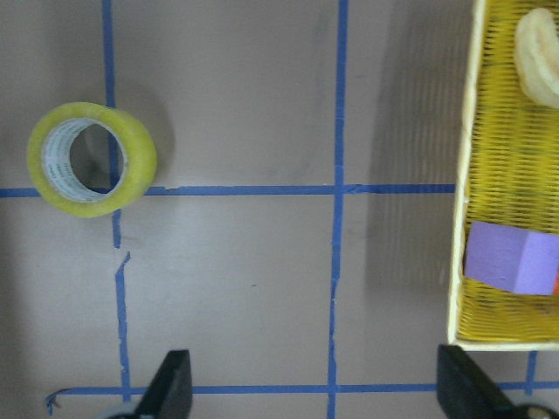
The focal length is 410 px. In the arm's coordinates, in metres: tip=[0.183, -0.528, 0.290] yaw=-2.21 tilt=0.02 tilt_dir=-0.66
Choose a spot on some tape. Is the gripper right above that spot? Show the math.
Tape: pixel (57, 130)
Where the gripper would land: (292, 238)
Gap right in the image ≈ -0.226 m
Gap up in the image ≈ 0.118 m
Image right, in the arm's axes = (cos(yaw), sin(yaw)) = (cos(-2.21), sin(-2.21)) = (-0.597, -0.803)
Image up, in the arm's axes = (-sin(yaw), cos(yaw)) = (0.803, -0.597)
Move = gap right · image right + gap up · image up = -0.226 · (-0.597, -0.803) + 0.118 · (0.803, -0.597) = (0.230, 0.111) m
Goal = tip + move = (0.183, -0.528) + (0.230, 0.111) = (0.413, -0.417) m
Distance to move = √(0.230² + 0.111²) = 0.255 m
Lined up (within 0.02 m)? 0.255 ≥ 0.02, so no
